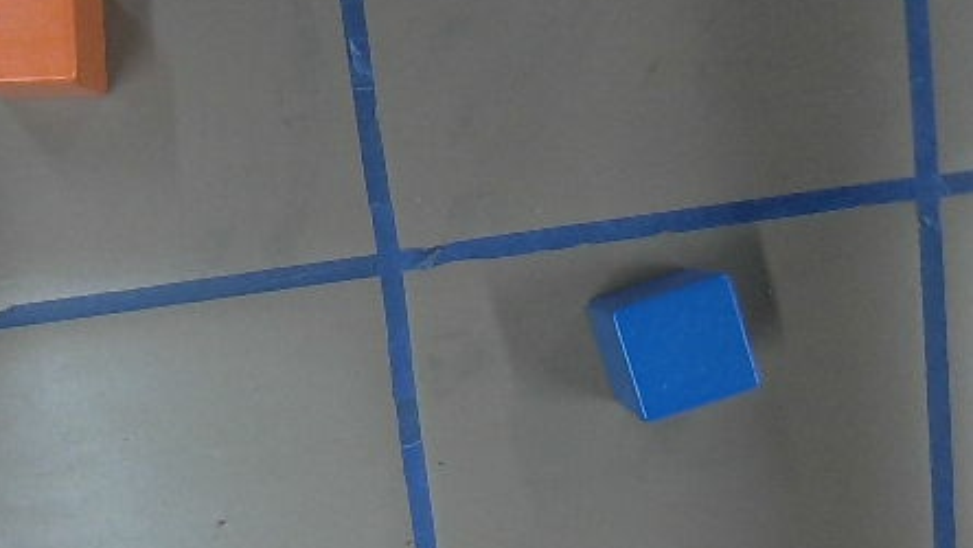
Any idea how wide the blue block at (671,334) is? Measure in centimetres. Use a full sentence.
Edge to edge, the blue block at (671,334) spans 6cm.
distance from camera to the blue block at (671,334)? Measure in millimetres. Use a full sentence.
The blue block at (671,334) is at a depth of 409mm.
